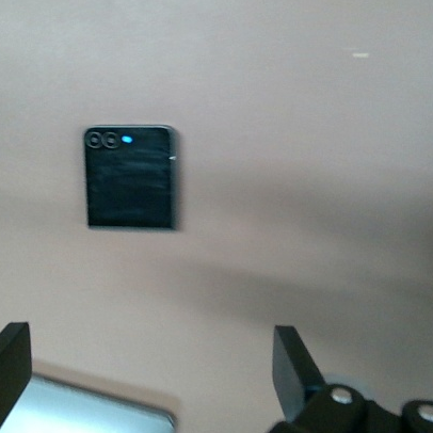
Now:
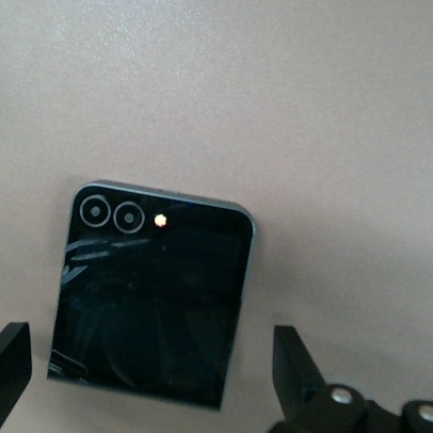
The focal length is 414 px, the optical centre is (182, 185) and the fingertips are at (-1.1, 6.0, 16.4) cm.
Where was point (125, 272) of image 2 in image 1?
[115, 168]
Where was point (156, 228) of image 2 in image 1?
[125, 143]
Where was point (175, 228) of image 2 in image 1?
[134, 142]
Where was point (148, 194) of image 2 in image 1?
[119, 127]
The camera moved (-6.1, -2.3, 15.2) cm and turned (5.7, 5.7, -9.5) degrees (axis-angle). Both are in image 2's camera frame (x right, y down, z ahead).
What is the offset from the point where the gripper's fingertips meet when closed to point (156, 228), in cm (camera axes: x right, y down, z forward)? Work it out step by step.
In image 1: (125, 143)
Lens distortion: small
Corrected for the turn = (125, 143) rotated by (-5.7, -5.7, 9.5) degrees = (87, 171)
Shift in x = 87 - 156 = -69 px
Pixels from centre = 87 - 182 = -95 px
Depth = (focal length · move right - pixels from centre · move ahead) / shift = (414 · (-6.1) - (-95) · 15.2) / (-69) = (-2525.4 - (-1444)) / (-69) = -1081.4 / (-69) = 15.7 cm
Right of the camera = (x - centre x) · depth / focal length = (156 - 182) · 15.7 / 414 = -1.0 cm
Down from the camera = (y - centre y) · depth / focal length = (228 - 185) · 15.7 / 414 = 1.6 cm
Offset = (right, down, depth) - fingertips = (-1.0, 1.6, 15.7) - (-1.1, 6.0, 16.4) = (0.1, -4.4, -0.7) cm
Between the fingers? no
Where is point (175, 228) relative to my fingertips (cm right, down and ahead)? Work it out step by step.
In image 1: (134, 142)
Lens distortion: small
Corrected for the turn = (134, 142) rotated by (-5.7, -5.7, 9.5) degrees = (97, 172)
Shift in x = 97 - 175 = -78 px
Pixels from centre = 97 - 182 = -85 px
Depth = (focal length · move right - pixels from centre · move ahead) / shift = (414 · (-6.1) - (-85) · 15.2) / (-78) = (-2525.4 - (-1292)) / (-78) = -1233.4 / (-78) = 15.8 cm
Right of the camera = (x - centre x) · depth / focal length = (175 - 182) · 15.8 / 414 = -0.3 cm
Down from the camera = (y - centre y) · depth / focal length = (228 - 185) · 15.8 / 414 = 1.6 cm
Offset = (right, down, depth) - fingertips = (-0.3, 1.6, 15.8) - (-1.1, 6.0, 16.4) = (0.8, -4.4, -0.6) cm
Between the fingers? no
